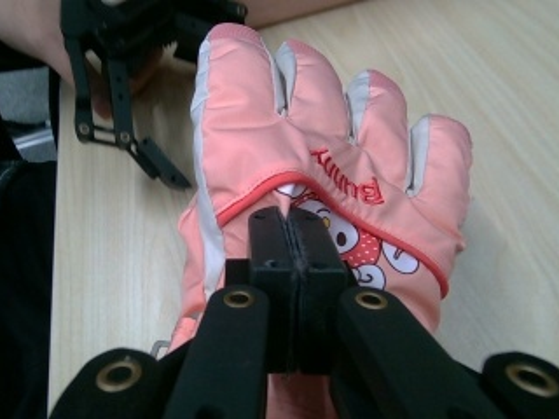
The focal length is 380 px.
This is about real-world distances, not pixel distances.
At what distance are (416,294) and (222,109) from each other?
0.08 meters

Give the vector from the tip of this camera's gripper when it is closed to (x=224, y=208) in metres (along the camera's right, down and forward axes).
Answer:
(-0.015, -0.007, 0.000)

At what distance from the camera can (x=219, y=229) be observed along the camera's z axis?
0.374ft

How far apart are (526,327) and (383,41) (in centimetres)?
21.9

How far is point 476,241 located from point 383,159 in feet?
0.35

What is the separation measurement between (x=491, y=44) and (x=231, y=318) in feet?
1.00

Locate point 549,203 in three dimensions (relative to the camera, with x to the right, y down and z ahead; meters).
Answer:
(0.144, -0.003, 0.217)

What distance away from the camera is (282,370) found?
0.262 ft

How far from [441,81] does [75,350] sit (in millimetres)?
287

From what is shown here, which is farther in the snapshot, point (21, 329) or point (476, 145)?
point (21, 329)

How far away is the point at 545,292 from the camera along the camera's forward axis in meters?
0.19

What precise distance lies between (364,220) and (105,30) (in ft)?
0.59

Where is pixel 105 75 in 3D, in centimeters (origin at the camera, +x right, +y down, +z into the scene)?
(-10.2, -7.9, 21.3)

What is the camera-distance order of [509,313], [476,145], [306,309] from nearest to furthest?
1. [306,309]
2. [509,313]
3. [476,145]

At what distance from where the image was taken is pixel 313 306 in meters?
0.08

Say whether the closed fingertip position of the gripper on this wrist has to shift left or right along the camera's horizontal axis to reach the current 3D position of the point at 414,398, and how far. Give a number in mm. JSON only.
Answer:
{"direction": "right", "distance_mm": 19}

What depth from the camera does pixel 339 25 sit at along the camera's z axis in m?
0.32

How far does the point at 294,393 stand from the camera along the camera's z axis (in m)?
0.08

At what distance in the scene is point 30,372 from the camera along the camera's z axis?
0.879 feet

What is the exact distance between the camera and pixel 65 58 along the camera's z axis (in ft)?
0.71

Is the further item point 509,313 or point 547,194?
point 547,194

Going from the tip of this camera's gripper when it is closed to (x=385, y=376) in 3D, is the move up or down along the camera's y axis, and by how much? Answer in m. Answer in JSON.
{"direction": "down", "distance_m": 0.016}

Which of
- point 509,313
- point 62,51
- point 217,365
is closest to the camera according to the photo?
point 217,365

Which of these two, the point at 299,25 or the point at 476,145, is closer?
the point at 476,145

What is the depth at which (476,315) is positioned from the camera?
0.624 feet

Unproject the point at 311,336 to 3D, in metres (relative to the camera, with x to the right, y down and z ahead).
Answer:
(0.006, 0.026, 0.078)

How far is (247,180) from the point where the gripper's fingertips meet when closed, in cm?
1.7
